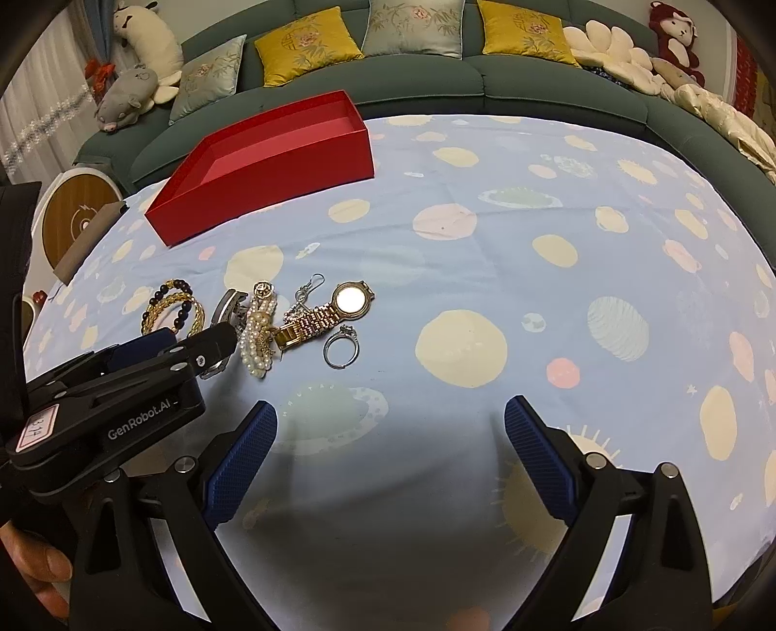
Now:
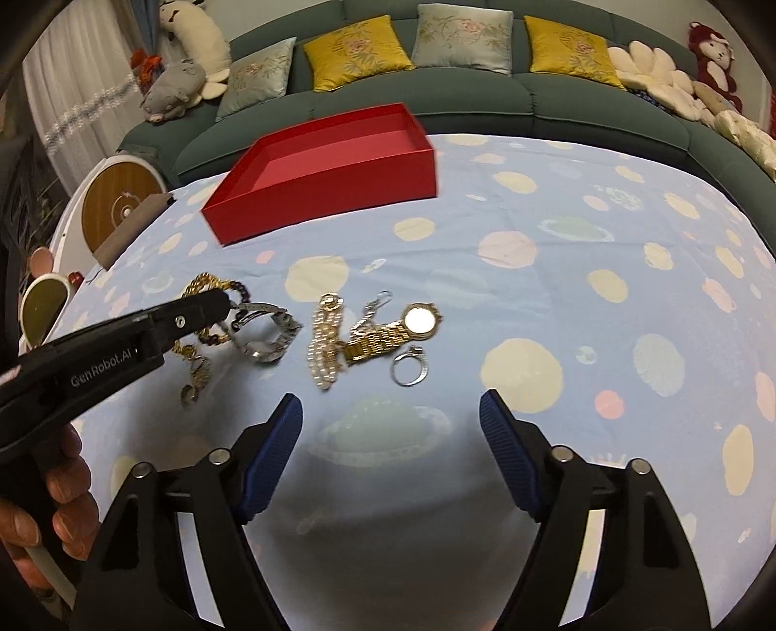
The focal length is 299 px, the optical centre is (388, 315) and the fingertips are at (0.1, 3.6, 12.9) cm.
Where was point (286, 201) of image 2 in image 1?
[227, 196]
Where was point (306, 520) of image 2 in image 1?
[251, 514]
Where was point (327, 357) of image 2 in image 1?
[259, 345]
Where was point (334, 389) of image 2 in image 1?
[269, 377]
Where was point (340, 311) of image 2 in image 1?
[273, 298]
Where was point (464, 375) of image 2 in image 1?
[399, 353]
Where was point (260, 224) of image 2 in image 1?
[203, 221]
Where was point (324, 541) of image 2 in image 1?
[275, 534]
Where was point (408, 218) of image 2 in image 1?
[343, 201]
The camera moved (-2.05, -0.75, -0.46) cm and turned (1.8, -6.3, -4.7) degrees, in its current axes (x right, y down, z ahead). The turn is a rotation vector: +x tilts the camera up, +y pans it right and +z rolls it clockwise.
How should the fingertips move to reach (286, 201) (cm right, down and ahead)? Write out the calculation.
Match in image 1: (227, 196)
Lens distortion: too large to triangulate
Depth by eye ≈ 25.8 cm
Right of the camera ≈ -9.6 cm
Down from the camera ≈ -10.7 cm
From the fingertips = (right, down, depth) - fingertips = (-9.6, -10.7, 25.8) - (0.1, 3.6, 12.9) = (-9.7, -14.3, 12.9) cm
Would closing now pinch that exact spot? no
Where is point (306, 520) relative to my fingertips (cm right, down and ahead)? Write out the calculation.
Match in image 1: (251, 514)
Lens distortion: too large to triangulate
Depth by eye ≈ 12.1 cm
Right of the camera ≈ -4.1 cm
Down from the camera ≈ 10.4 cm
From the fingertips = (right, down, depth) - fingertips = (-4.1, 10.4, 12.1) - (0.1, 3.6, 12.9) = (-4.2, 6.8, -0.8) cm
Would closing now pinch that exact spot? no
